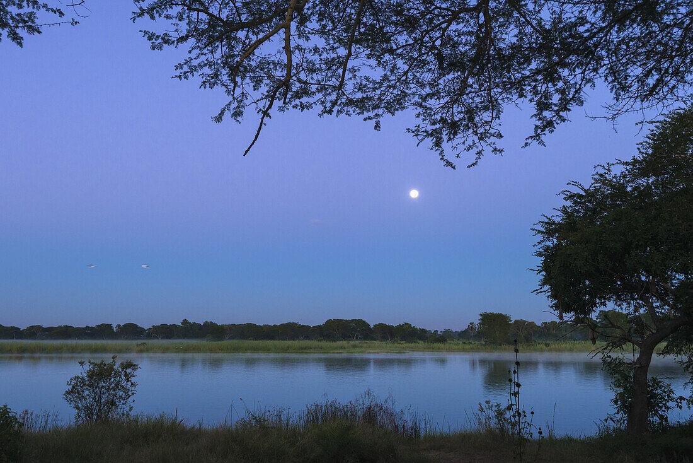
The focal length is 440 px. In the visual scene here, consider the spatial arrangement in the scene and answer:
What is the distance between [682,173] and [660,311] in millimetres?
3272

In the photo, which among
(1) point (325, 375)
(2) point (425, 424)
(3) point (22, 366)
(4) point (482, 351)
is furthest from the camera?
(4) point (482, 351)

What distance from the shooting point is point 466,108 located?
26.3 feet

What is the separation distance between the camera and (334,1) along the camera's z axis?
23.9 ft

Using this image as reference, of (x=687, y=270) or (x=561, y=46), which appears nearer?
(x=561, y=46)

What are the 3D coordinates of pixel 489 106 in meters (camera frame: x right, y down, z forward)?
(2.59, -2.27, 7.99)

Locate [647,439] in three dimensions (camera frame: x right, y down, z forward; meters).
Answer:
(5.95, 4.12, 8.72)

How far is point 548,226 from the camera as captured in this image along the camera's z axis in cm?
1180

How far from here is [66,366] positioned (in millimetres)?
39469

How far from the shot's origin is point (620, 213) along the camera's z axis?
9742 mm

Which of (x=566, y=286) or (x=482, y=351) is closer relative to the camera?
(x=566, y=286)

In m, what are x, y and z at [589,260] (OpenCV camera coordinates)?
(5.28, 0.64, 9.55)

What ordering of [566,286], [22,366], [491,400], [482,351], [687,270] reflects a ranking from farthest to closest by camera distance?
[482,351] → [22,366] → [491,400] → [566,286] → [687,270]

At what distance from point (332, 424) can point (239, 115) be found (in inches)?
252

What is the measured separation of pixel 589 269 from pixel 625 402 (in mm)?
3764

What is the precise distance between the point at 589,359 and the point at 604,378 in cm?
2338

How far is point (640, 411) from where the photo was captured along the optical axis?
970cm

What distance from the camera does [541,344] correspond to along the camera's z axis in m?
79.8

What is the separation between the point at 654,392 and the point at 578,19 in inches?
352

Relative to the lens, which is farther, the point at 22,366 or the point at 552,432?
the point at 22,366

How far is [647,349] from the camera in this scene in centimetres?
985

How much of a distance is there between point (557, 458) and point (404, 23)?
865cm

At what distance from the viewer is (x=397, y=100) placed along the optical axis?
8.13m
